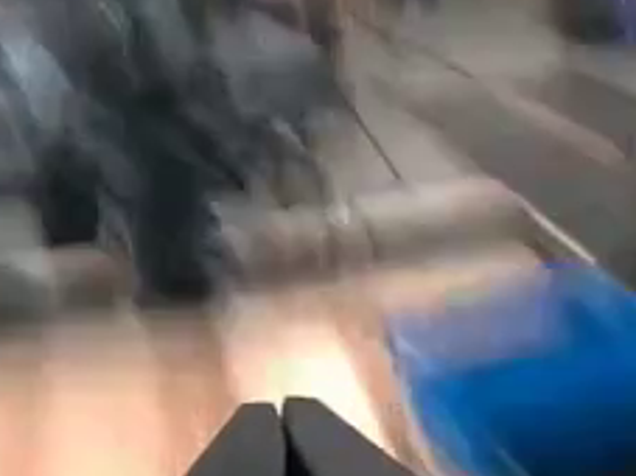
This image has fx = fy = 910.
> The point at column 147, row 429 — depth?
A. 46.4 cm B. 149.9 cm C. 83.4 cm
C
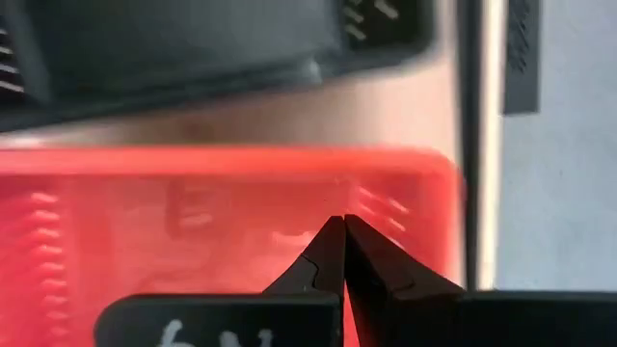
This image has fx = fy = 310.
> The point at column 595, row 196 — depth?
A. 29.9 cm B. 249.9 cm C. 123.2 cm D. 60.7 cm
C
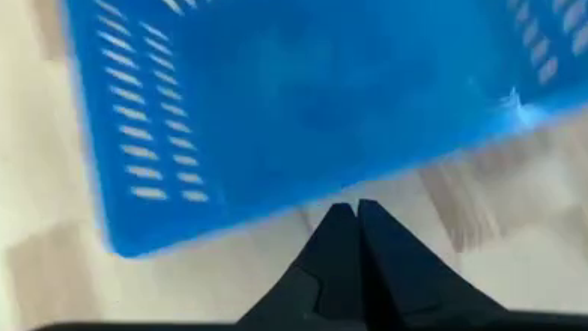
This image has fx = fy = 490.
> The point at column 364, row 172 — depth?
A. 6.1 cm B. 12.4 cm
B
